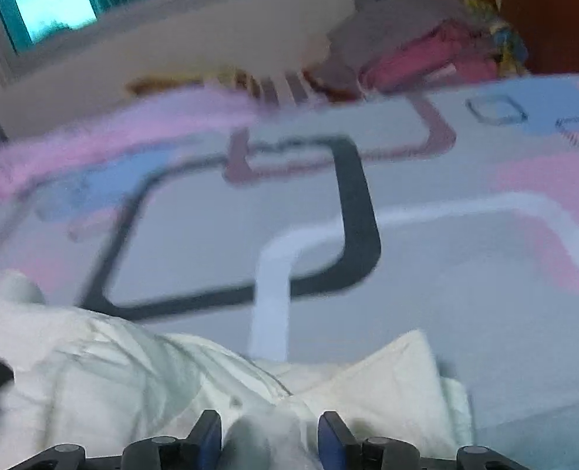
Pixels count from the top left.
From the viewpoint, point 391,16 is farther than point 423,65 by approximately 7.3 inches.
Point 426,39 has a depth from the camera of 43.9 inches.
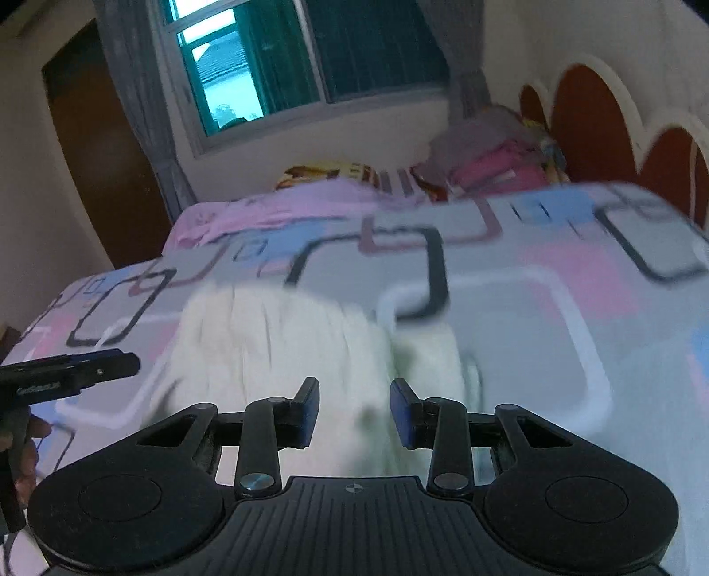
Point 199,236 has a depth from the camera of 33.3 inches.
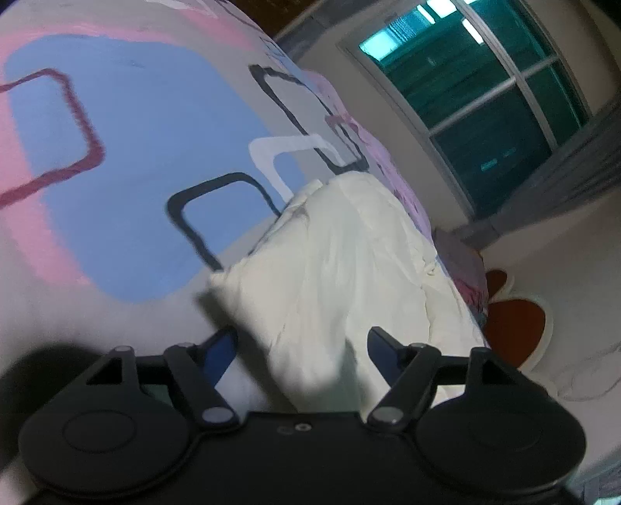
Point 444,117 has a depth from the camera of 63.5 inches.
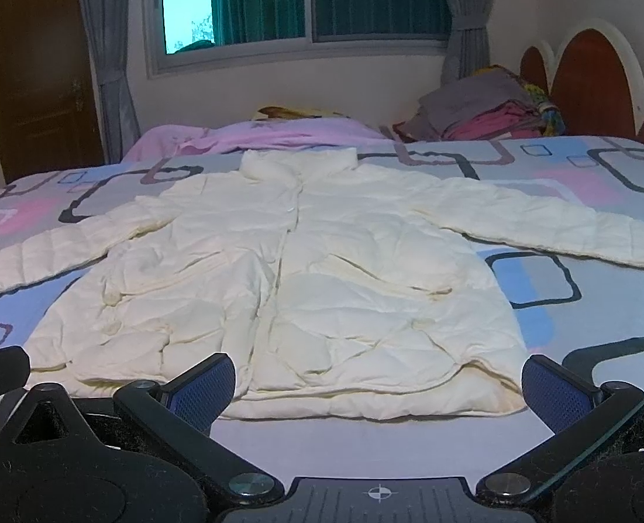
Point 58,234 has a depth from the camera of 25.0 inches.
